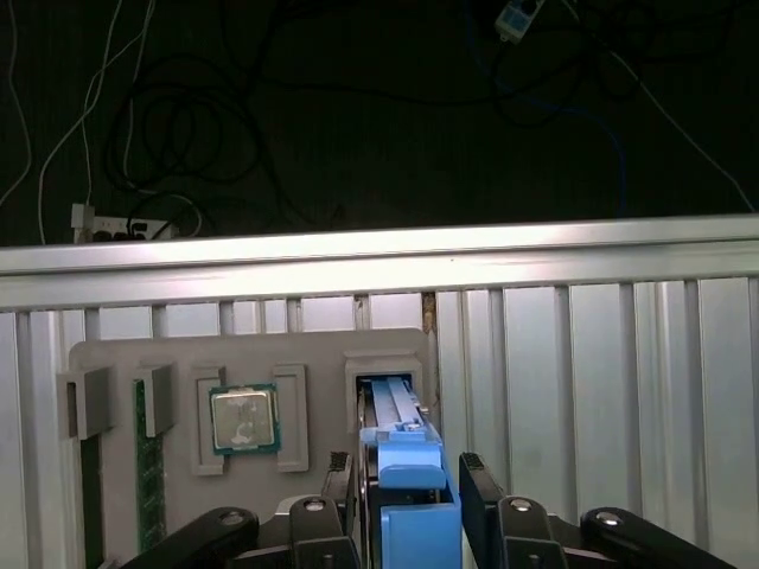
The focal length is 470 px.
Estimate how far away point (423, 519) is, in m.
0.116
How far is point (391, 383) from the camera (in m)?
0.220
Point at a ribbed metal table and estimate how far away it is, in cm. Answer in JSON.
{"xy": [569, 379], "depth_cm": 28.2}
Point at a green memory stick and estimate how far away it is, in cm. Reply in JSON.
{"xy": [148, 464], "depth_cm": 25.2}
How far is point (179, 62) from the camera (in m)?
1.111
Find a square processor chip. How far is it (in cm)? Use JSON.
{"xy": [246, 417], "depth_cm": 25.7}
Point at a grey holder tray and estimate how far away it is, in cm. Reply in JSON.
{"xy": [120, 357], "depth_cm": 26.7}
